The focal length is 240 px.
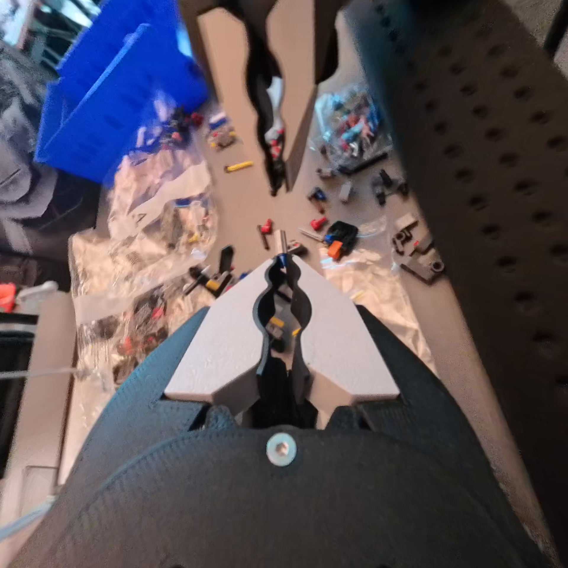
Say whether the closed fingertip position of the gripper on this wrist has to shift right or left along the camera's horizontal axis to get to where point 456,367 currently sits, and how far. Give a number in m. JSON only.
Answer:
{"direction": "right", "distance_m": 0.113}

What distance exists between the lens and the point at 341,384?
2.57 inches

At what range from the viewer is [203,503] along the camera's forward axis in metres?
0.042

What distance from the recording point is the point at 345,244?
202mm

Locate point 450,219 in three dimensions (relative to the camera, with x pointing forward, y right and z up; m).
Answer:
(0.160, 0.112, 0.044)

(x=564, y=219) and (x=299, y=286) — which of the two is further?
(x=564, y=219)

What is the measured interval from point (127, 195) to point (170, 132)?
115 mm

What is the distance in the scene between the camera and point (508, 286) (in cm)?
13.8

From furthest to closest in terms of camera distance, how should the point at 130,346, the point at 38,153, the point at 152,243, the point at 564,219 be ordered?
the point at 38,153
the point at 152,243
the point at 130,346
the point at 564,219

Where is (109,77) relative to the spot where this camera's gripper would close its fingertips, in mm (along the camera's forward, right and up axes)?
(154, -223, 249)

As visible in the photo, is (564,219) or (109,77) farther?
(109,77)

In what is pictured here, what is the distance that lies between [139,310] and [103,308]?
0.193 feet

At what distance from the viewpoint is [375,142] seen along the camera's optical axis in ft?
0.719

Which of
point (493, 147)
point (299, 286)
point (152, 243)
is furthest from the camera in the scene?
point (152, 243)

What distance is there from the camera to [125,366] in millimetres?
283

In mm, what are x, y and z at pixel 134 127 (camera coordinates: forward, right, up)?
(371, -233, 244)

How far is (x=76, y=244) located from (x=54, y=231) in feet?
0.289

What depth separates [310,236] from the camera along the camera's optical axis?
0.745ft

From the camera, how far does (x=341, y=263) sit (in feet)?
0.682

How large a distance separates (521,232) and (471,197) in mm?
35

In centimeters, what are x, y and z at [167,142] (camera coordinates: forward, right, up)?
(35.2, -17.2, 20.9)

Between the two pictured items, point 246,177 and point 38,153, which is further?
point 38,153

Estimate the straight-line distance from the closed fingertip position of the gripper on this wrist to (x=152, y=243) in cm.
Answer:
24.9

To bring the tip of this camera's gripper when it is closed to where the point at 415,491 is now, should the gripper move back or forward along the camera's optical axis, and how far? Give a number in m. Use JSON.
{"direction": "back", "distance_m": 0.108}

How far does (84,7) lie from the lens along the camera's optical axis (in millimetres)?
2451

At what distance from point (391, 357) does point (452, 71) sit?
0.234 m

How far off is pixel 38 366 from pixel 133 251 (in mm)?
327
